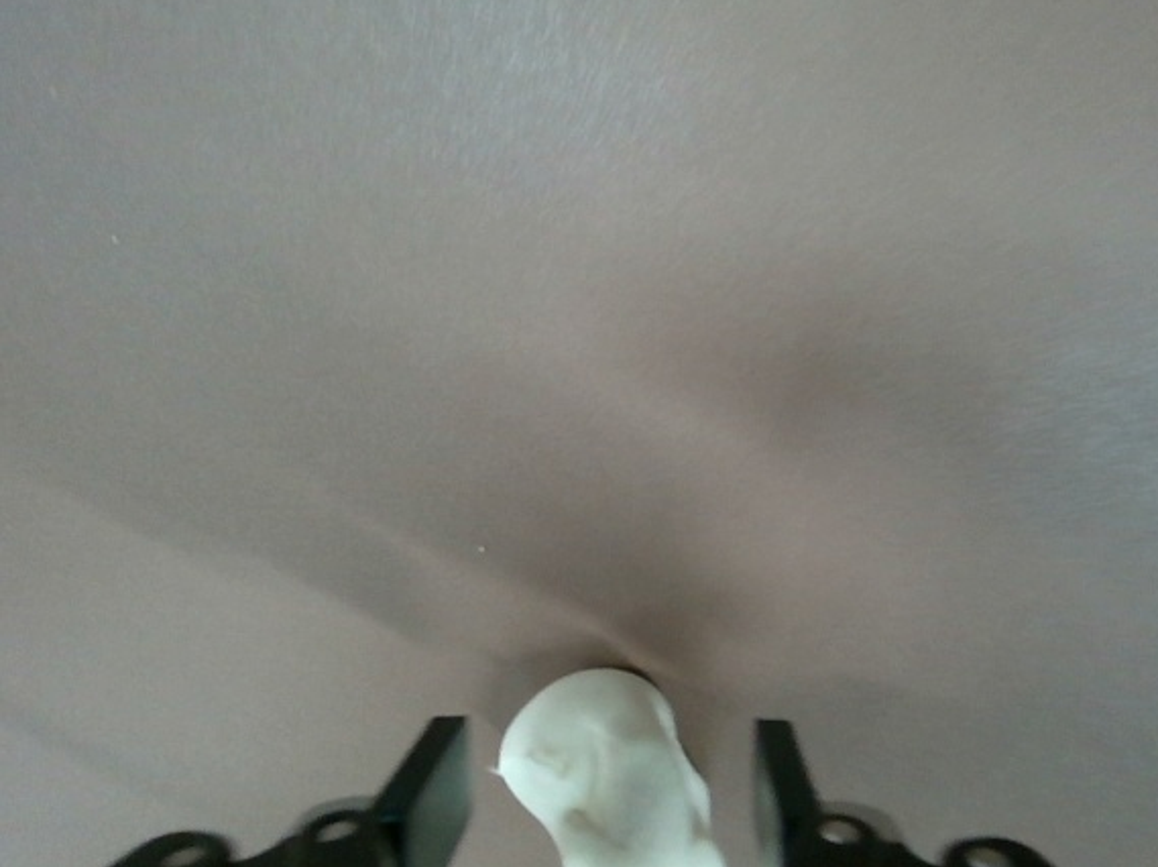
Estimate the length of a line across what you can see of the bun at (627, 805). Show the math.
Actual size ≈ 3.4 cm
Edges: (558, 848), (692, 767)
Size in pixels = √((692 − 558)² + (848 − 767)²) = 157 px
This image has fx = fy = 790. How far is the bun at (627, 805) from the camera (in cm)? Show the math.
Depth = focal length × actual size ÷ size in pixels = 790 × 3.4 ÷ 157 = 17.1 cm
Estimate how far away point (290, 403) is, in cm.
18.0
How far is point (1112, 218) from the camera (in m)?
0.143
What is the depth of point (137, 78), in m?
0.160
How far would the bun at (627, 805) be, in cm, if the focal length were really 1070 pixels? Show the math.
Depth = focal length × actual size ÷ size in pixels = 1070 × 3.4 ÷ 157 = 23.2 cm
